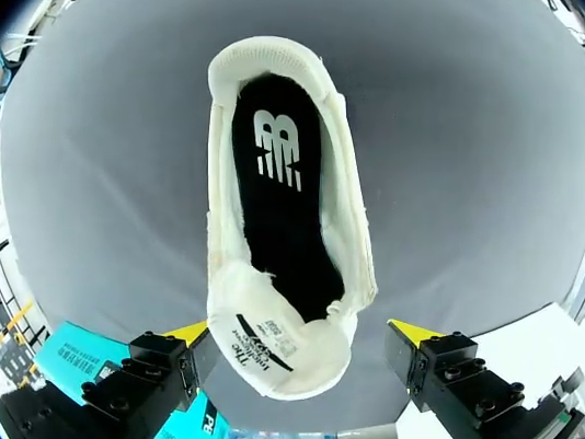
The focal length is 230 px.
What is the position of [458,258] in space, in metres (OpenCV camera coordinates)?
(0.187, 0.041, 0.210)

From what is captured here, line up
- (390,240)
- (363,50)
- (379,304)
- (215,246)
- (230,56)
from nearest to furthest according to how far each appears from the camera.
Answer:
(230,56), (215,246), (363,50), (390,240), (379,304)

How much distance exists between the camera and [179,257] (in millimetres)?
227

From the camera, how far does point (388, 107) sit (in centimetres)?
17.2

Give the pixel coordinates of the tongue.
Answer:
[279, 353]

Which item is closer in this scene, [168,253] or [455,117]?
[455,117]

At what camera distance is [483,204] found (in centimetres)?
19.0

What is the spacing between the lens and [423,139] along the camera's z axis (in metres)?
0.177

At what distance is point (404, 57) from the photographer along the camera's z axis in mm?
154

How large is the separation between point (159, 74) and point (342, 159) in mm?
204

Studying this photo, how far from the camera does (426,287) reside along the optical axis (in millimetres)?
223

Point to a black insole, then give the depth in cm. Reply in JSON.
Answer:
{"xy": [279, 208], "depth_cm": 16.8}

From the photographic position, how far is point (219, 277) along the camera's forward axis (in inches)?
3.78

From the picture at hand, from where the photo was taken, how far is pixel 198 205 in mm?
208

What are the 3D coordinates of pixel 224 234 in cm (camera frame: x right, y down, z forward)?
(-3.3, 0.7, 10.9)

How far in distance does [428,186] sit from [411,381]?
0.176 metres

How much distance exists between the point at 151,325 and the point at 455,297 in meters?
0.418

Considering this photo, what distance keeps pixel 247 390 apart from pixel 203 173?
338 millimetres

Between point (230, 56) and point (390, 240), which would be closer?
point (230, 56)

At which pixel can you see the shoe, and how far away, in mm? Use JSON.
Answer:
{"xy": [284, 134], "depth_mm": 148}
